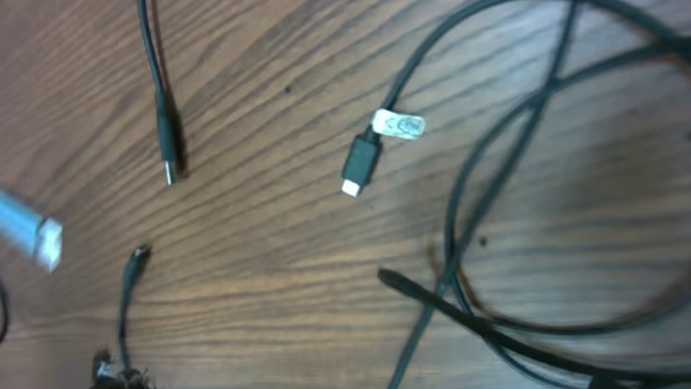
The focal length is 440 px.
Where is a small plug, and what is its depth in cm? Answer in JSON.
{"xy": [364, 154], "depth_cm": 19.3}
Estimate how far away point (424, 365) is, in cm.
22.2
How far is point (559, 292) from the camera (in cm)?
18.2
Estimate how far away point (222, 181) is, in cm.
23.9
